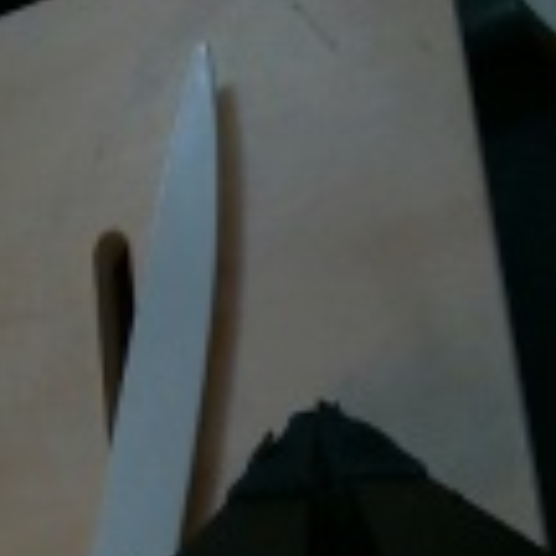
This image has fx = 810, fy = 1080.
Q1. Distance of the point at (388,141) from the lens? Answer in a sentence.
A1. From the lens, the point at (388,141) is about 0.150 meters away.

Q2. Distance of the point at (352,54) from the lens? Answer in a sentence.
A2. From the lens, the point at (352,54) is about 0.156 meters away.

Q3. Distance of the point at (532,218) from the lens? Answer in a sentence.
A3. From the lens, the point at (532,218) is about 0.246 meters away.

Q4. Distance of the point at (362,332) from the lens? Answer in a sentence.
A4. From the lens, the point at (362,332) is about 0.143 meters away.

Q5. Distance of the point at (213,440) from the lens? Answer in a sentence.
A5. From the lens, the point at (213,440) is about 0.147 meters away.

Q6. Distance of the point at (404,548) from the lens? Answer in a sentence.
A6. From the lens, the point at (404,548) is about 0.098 meters away.

